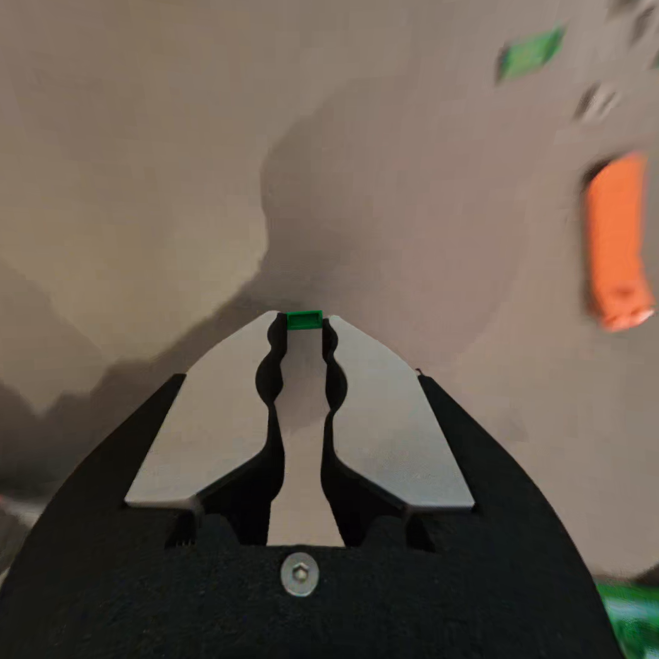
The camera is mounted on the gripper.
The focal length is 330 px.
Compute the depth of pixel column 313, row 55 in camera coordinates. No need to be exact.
11 centimetres.
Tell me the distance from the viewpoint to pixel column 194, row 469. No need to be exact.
7 centimetres.
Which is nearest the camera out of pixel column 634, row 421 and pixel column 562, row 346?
Pixel column 562, row 346.
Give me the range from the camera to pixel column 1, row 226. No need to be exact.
14 centimetres.
